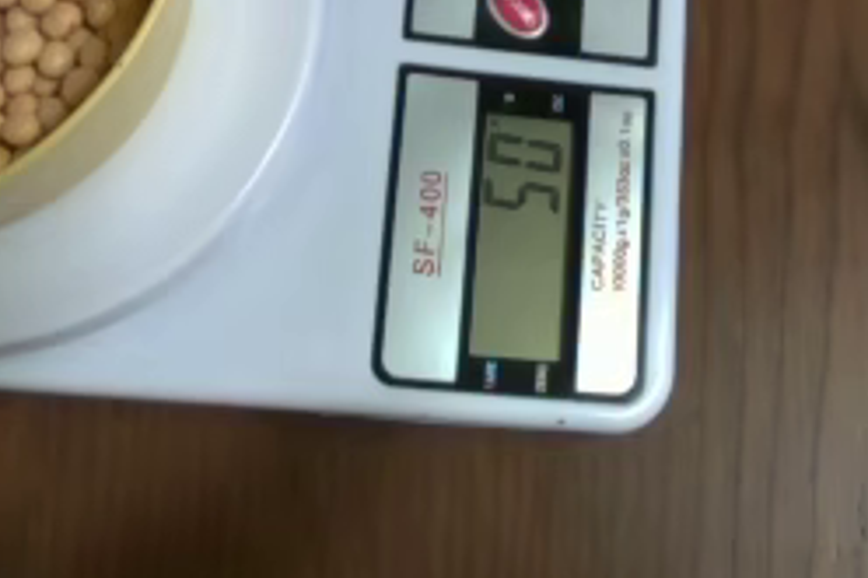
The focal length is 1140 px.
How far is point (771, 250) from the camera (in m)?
0.258
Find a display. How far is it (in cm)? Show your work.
Location: (523, 218)
Edges: (514, 357), (530, 116)
Size in pixels = √((530 − 514)² + (357 − 116)²) = 242 px
Physical size ≈ 5.2 cm
Depth = focal length × physical size ÷ size in pixels = 1140 × 5.2 ÷ 242 = 24.5 cm
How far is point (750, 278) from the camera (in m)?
0.256
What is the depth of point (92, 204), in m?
0.217
